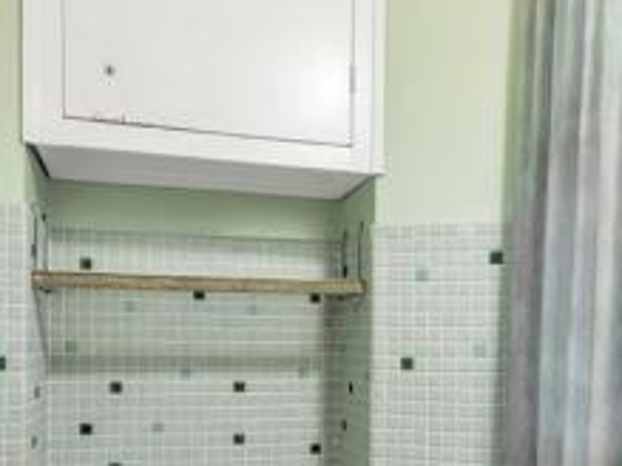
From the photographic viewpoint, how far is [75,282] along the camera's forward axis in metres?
1.28

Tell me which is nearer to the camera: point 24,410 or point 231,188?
point 24,410

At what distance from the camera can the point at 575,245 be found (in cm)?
106

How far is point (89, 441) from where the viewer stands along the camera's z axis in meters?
1.44

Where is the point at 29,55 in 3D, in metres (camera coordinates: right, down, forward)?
(-0.45, -0.27, 1.28)

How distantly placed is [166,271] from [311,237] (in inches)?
12.6

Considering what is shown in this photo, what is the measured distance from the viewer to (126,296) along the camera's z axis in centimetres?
151

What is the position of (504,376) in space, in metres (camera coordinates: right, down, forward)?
(0.35, 0.26, 1.22)

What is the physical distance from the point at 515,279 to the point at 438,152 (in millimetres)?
291

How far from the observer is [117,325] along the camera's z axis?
4.91ft

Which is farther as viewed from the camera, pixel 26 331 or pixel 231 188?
pixel 231 188

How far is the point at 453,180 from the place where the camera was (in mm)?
1318

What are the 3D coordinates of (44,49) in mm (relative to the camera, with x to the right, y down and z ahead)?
(-428, -284, 1281)

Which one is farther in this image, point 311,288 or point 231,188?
point 231,188

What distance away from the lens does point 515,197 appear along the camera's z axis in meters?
1.26

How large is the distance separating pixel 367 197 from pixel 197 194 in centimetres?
39

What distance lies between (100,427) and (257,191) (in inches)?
23.2

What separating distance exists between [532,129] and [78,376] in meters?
1.00

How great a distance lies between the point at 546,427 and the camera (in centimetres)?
105

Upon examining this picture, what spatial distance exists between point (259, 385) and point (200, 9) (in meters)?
0.74

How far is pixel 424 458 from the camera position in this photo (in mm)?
1232
